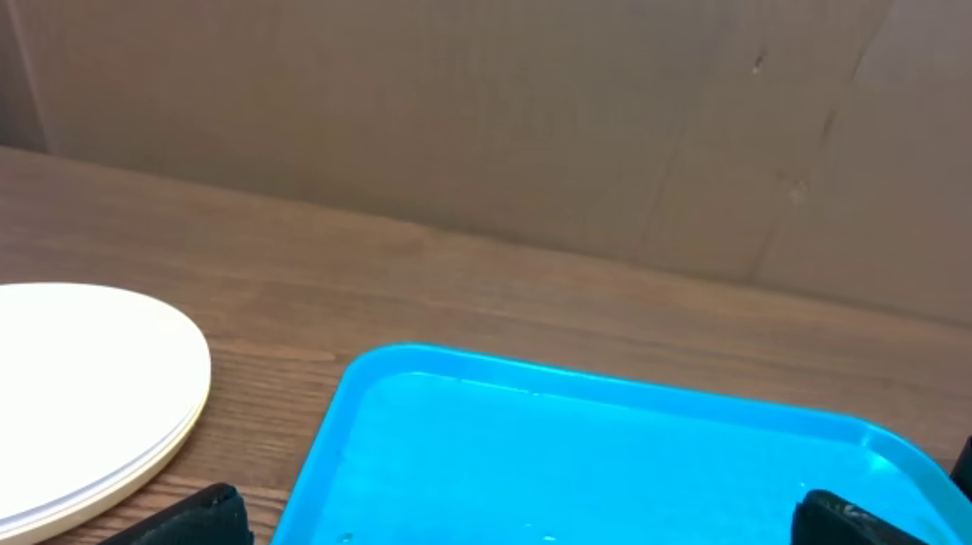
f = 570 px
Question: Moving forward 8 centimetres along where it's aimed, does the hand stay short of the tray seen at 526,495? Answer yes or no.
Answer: yes

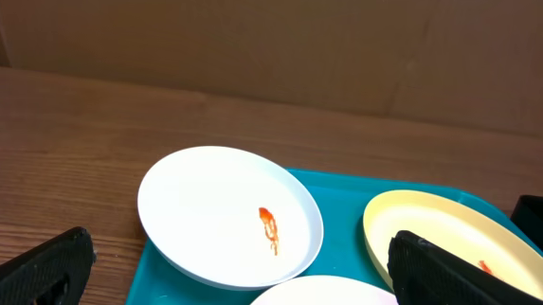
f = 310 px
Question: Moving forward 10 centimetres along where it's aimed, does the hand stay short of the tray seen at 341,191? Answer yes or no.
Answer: yes

